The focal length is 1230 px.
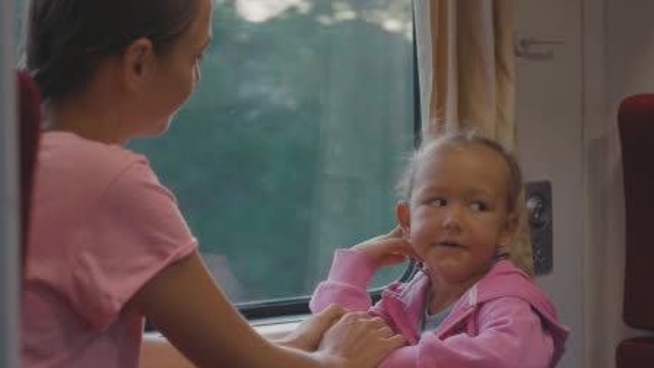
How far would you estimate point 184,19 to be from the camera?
5.42 feet

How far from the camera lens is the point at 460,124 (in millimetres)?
2687

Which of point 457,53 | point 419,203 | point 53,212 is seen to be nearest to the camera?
point 53,212

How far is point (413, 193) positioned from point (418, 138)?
24.7 inches

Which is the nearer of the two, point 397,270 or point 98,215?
point 98,215

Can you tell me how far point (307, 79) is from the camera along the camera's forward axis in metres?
2.71

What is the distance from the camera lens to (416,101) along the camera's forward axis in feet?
9.66

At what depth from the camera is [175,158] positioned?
242 cm

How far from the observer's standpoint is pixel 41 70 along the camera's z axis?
1.60 m

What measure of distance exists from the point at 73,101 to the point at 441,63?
1.24 m

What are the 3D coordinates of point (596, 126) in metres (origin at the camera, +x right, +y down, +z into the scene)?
(0.70, -0.15, 3.19)

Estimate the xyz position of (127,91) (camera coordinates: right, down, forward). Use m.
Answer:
(-0.26, -0.12, 1.62)

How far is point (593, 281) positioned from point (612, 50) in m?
0.60

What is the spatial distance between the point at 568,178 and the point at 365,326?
1.25m

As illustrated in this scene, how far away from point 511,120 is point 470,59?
164 millimetres

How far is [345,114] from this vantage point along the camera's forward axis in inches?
111

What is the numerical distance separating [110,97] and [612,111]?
1888 millimetres

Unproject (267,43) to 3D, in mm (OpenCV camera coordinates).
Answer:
(-124, -296, 2598)

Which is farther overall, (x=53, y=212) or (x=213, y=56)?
(x=213, y=56)

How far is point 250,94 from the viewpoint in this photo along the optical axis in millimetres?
2563

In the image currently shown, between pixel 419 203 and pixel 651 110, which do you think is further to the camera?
pixel 651 110

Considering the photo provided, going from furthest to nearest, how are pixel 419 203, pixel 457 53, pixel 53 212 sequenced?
pixel 457 53, pixel 419 203, pixel 53 212

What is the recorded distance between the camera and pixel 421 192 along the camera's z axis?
229 cm
